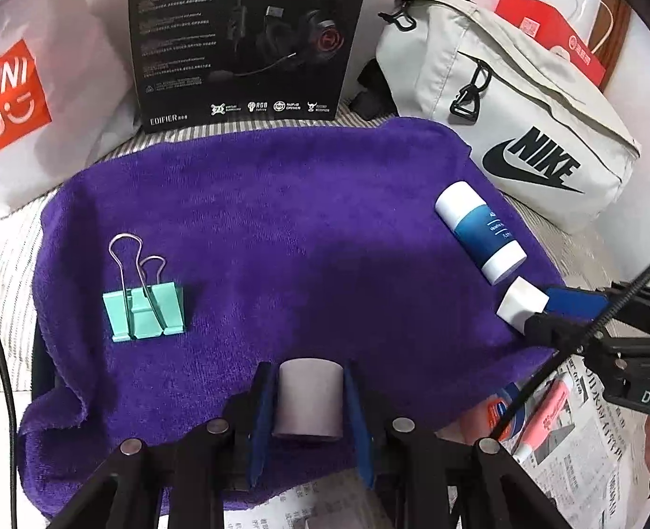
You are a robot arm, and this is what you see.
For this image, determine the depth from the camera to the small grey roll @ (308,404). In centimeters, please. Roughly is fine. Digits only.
9
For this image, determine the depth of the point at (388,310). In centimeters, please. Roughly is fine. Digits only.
16
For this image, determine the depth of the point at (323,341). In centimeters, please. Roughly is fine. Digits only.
14
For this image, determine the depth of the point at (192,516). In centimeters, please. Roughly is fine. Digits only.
4
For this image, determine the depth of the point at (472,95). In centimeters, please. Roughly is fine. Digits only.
21
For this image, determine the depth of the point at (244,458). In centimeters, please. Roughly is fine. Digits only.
6
